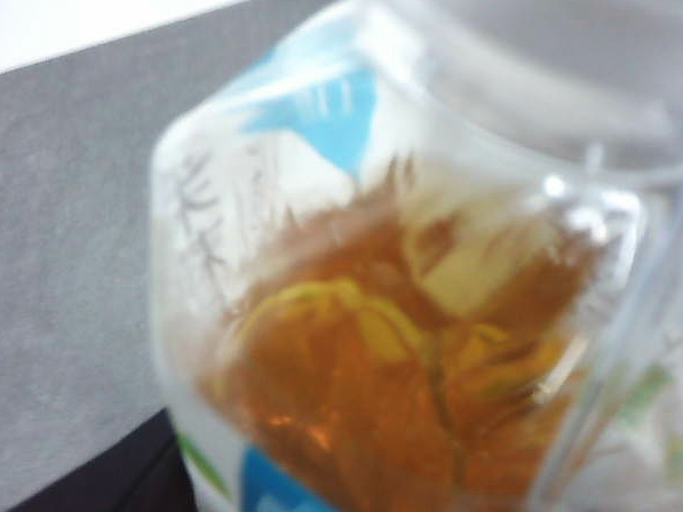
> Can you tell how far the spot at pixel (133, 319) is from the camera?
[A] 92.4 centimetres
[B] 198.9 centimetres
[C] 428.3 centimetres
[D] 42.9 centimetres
D
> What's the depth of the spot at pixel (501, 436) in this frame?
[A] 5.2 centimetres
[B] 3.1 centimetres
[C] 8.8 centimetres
C
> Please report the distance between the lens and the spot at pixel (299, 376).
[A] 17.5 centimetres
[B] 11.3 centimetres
B
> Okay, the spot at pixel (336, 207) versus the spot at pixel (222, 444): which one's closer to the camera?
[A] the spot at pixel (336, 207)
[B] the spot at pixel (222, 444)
B
